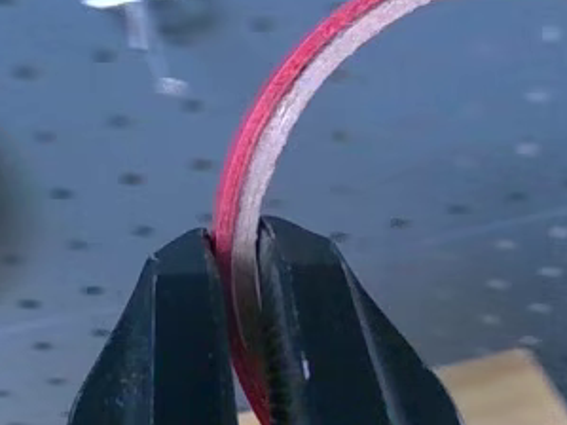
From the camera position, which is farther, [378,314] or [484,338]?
[484,338]

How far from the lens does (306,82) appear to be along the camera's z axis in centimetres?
8.9

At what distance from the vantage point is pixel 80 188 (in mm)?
244

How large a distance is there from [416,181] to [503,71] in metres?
0.051

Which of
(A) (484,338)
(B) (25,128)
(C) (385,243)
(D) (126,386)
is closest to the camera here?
(D) (126,386)

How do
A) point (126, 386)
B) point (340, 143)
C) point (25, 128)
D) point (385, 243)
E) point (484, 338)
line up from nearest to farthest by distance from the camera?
1. point (126, 386)
2. point (25, 128)
3. point (340, 143)
4. point (385, 243)
5. point (484, 338)

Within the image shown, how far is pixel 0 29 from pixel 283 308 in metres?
0.157

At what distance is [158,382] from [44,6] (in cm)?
16.2

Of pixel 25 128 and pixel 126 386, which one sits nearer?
pixel 126 386

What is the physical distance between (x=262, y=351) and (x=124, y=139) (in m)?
0.160

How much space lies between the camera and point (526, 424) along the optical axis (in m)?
0.350

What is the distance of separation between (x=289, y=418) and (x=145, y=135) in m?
0.177

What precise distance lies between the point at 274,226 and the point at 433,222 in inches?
8.97

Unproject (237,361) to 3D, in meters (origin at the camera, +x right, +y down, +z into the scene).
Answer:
(-0.006, 0.018, 0.091)

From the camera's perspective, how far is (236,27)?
0.223 m

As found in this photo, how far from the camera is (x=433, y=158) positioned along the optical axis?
28.8 cm

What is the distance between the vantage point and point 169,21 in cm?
21.5

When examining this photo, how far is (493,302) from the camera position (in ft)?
1.176

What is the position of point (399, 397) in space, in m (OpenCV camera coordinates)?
(0.010, 0.017, 0.072)

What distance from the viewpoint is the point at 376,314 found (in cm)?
8.1

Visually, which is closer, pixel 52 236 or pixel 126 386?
pixel 126 386

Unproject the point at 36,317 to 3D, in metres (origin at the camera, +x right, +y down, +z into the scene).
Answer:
(-0.096, 0.041, 0.281)

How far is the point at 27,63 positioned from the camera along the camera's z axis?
20.9cm
